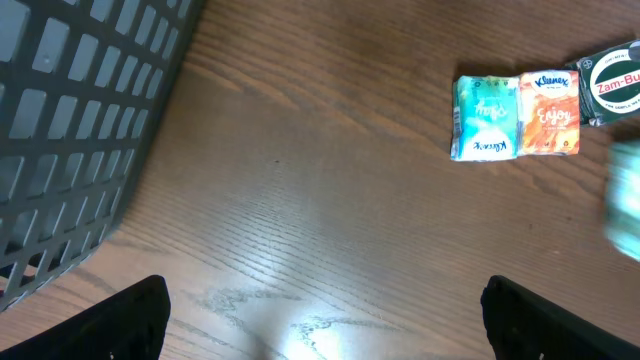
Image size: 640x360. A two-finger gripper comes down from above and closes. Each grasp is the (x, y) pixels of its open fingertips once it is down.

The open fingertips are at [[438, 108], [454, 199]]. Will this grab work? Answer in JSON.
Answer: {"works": false, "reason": "slips"}

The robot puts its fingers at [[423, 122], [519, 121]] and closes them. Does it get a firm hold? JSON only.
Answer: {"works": false, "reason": "finger_hits_object"}

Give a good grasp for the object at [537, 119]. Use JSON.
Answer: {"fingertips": [[505, 70], [506, 166]]}

